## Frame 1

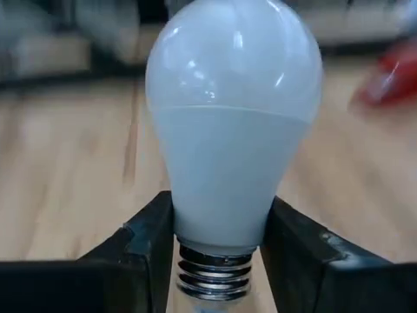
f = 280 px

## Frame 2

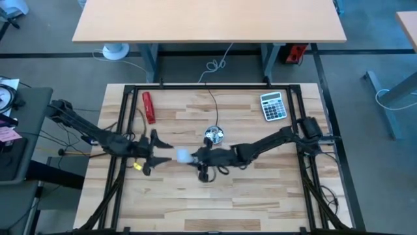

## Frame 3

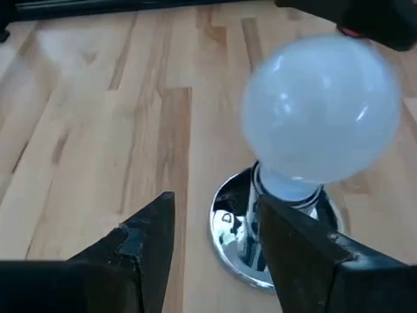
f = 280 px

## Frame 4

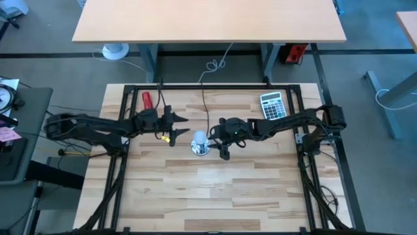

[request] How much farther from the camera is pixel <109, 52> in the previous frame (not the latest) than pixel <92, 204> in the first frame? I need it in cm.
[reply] 10.6 cm
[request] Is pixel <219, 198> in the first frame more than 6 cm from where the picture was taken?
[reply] yes
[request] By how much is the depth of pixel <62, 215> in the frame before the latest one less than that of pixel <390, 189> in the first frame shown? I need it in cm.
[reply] 4.4 cm
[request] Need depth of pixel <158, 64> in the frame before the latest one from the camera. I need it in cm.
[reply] 35.6 cm
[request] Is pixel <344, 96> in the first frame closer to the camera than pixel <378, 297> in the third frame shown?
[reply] no
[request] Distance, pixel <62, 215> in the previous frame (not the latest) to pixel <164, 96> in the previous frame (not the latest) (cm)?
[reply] 16.6 cm
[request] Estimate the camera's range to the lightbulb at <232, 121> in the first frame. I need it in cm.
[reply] 7.8 cm
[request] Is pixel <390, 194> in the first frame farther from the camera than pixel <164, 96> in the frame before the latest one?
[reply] no
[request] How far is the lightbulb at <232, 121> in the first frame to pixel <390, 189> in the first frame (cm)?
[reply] 27.2 cm
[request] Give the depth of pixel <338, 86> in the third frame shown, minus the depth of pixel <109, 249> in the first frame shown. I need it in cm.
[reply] 4.7 cm
